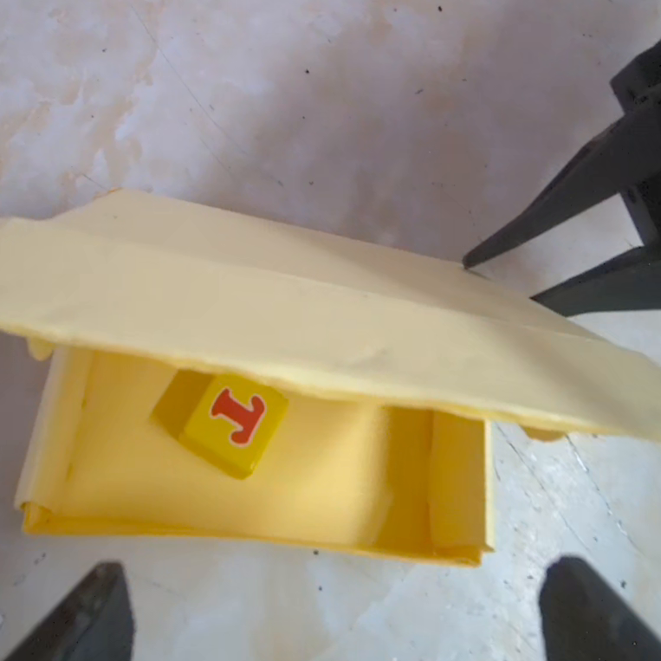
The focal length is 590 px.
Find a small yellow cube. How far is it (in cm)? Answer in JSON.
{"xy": [239, 412], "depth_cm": 21.1}
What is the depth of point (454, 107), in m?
0.339
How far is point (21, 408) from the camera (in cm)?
21.2
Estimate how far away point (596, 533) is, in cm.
25.8
